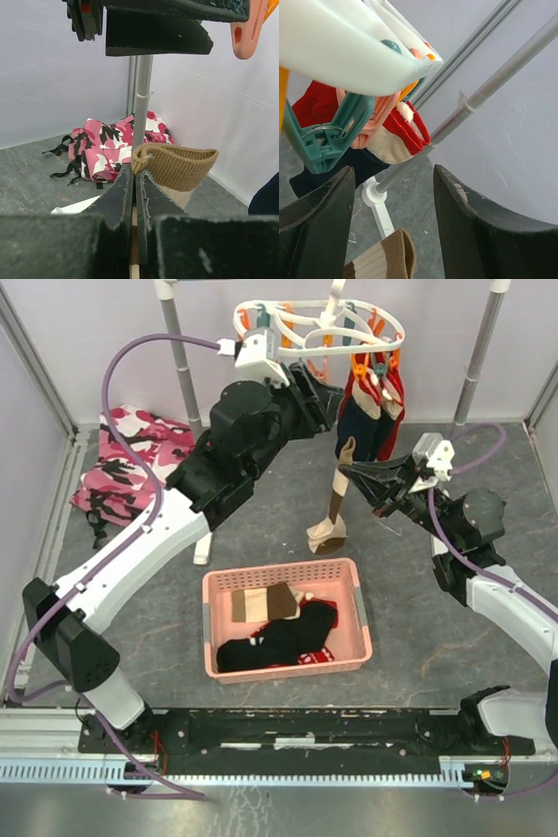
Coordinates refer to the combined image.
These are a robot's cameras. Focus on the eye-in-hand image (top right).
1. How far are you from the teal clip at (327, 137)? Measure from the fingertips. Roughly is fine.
The fingertips are 6 cm from the teal clip at (327, 137).
